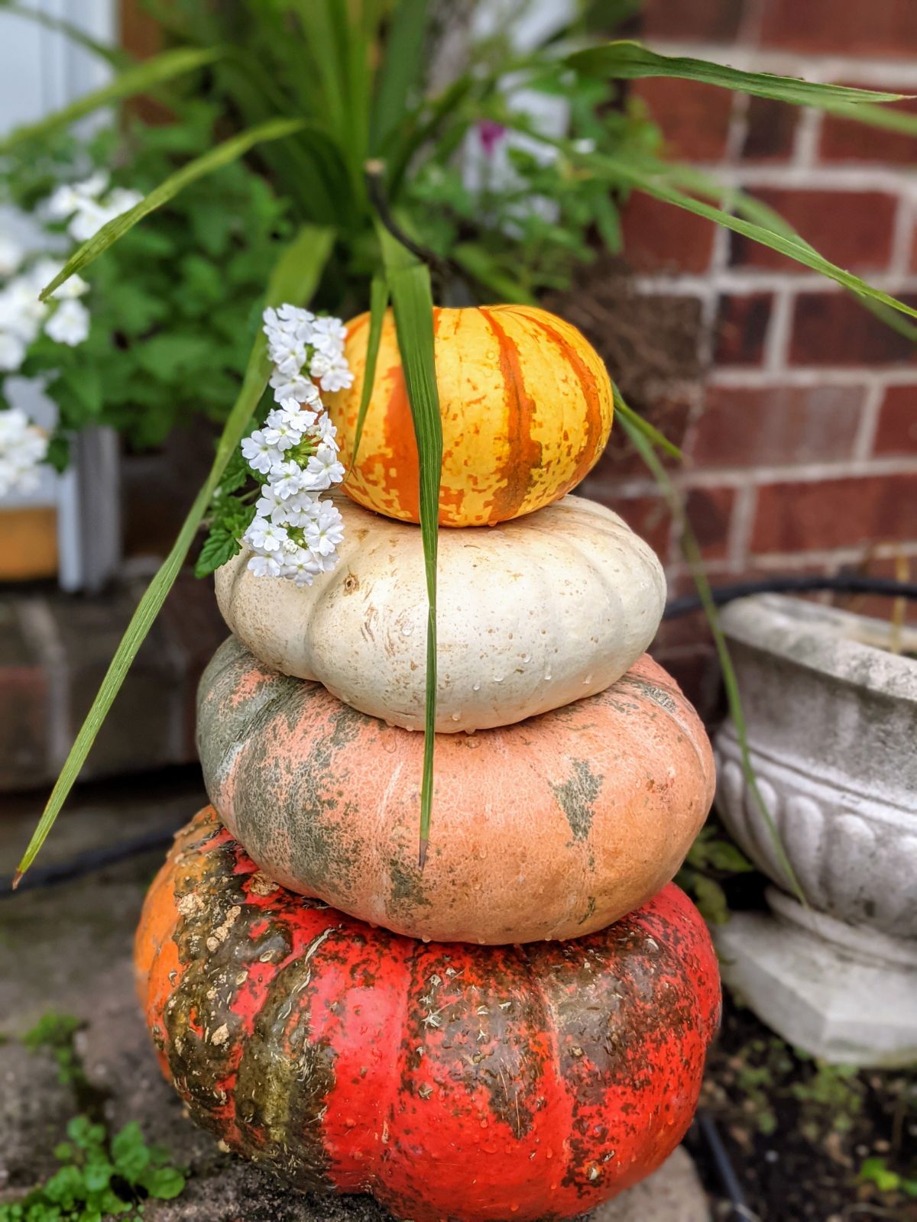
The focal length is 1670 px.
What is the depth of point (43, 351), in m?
1.027
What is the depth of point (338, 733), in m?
0.737
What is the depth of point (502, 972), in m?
0.743
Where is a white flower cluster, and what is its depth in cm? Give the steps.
Position in the image: (299, 450)
Edges: (291, 577), (306, 311)
Size in the image = √((306 - 291)² + (577 - 311)²) = 266 px
Real size ≈ 11.0 cm
Depth = focal length · real size / size in the image = 1670 · 11.0 / 266 = 69.1 cm
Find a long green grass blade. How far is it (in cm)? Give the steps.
Position in the image: (256, 379)
Edges: (16, 877), (319, 232)
Size in the image = √((319 - 16)² + (877 - 232)²) = 713 px
Real size ≈ 31.0 cm
Depth = focal length · real size / size in the image = 1670 · 31.0 / 713 = 72.6 cm
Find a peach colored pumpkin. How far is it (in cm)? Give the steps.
Position in the image: (492, 803)
Edges: (205, 781), (701, 822)
Size in the image = √((701 - 205)² + (822 - 781)²) = 498 px
Real size ≈ 21.7 cm
Depth = focal length · real size / size in the image = 1670 · 21.7 / 498 = 72.8 cm
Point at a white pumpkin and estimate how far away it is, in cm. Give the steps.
Position in the image: (488, 614)
Edges: (231, 628), (664, 599)
Size in the image = √((664 - 231)² + (628 - 599)²) = 434 px
Real size ≈ 18.6 cm
Depth = focal length · real size / size in the image = 1670 · 18.6 / 434 = 71.6 cm
